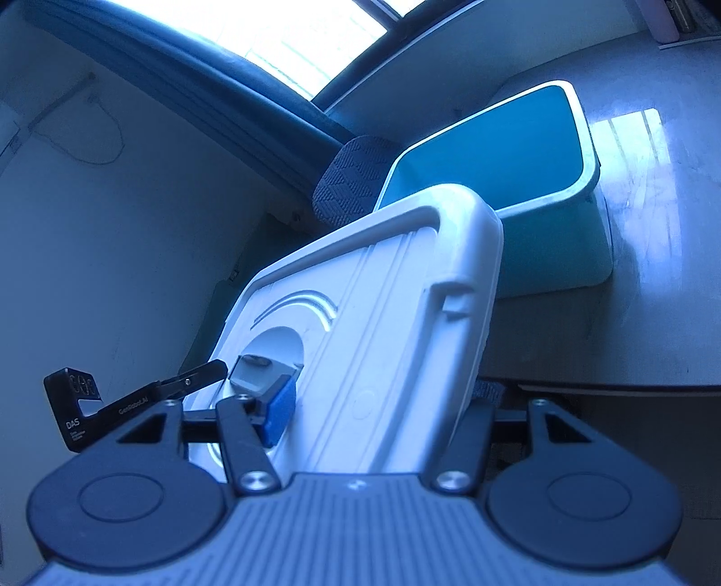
more distant: the surface at 133,294 or the surface at 522,188	the surface at 133,294
nearer of the surface at 116,202 and the surface at 439,264	the surface at 439,264
the surface at 213,540 distance to camera	38mm
greater camera distance (the surface at 540,94, the surface at 161,234)	the surface at 161,234
direct distance the surface at 213,540–the surface at 439,264	92mm
distance from the surface at 133,294 to the surface at 161,234	316mm
